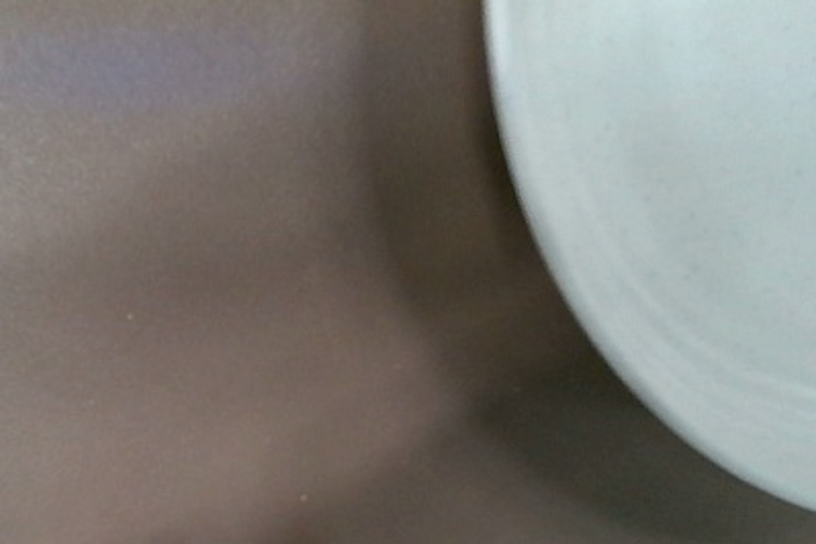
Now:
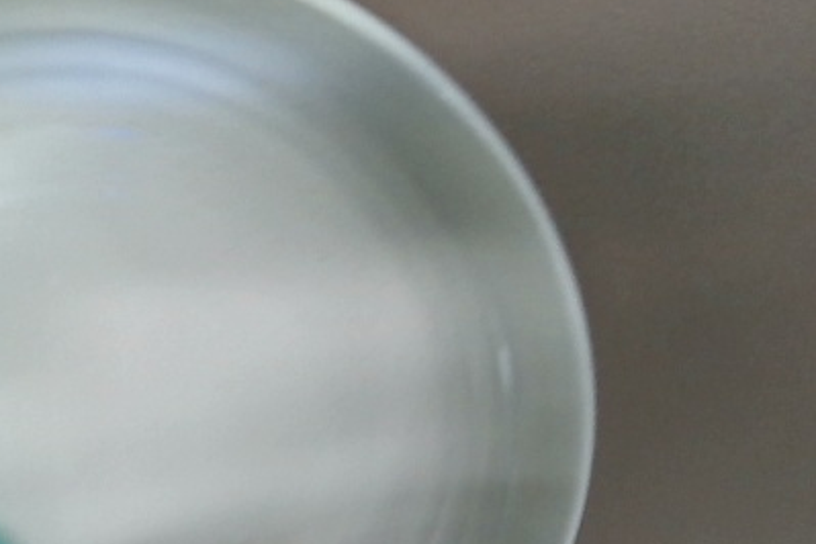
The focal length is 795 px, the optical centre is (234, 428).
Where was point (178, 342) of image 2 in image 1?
out of view
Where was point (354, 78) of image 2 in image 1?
out of view
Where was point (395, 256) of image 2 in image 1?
out of view
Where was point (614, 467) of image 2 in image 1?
out of view
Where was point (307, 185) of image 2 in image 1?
out of view
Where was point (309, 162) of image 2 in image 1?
out of view
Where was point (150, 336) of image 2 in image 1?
out of view
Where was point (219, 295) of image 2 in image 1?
out of view
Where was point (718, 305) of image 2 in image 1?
out of view
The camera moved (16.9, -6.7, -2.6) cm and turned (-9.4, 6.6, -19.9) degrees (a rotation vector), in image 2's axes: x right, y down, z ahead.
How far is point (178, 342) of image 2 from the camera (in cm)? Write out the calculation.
In image 1: out of view, so can't triangulate
Depth by eye ~ 16.3 cm
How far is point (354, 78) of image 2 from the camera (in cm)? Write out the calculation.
In image 1: out of view, so can't triangulate
Depth by eye ~ 13.2 cm
